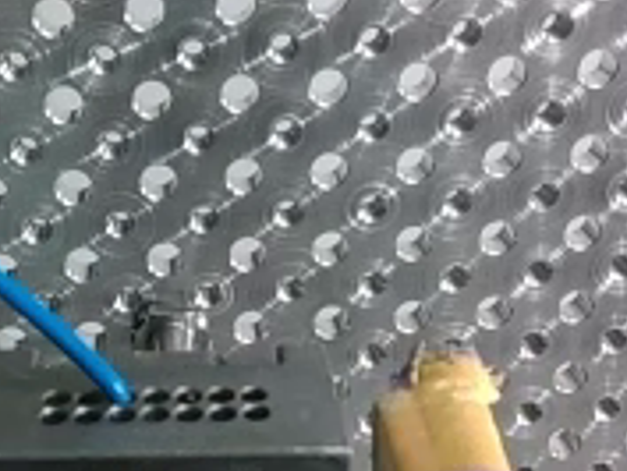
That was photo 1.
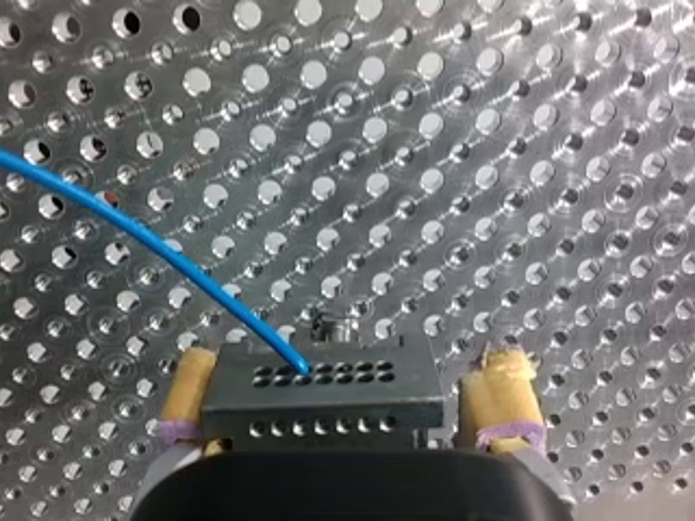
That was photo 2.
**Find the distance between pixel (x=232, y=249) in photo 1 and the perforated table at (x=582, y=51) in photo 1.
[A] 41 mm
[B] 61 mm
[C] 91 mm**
C

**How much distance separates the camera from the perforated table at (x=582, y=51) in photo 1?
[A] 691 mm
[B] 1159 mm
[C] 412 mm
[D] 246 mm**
D

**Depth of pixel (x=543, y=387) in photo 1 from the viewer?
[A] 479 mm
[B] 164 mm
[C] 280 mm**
C

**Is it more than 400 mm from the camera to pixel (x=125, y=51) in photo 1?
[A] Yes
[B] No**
B

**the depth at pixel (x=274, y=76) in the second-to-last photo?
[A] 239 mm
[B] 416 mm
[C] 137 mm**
A

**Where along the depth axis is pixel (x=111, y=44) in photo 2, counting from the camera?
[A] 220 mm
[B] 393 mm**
A

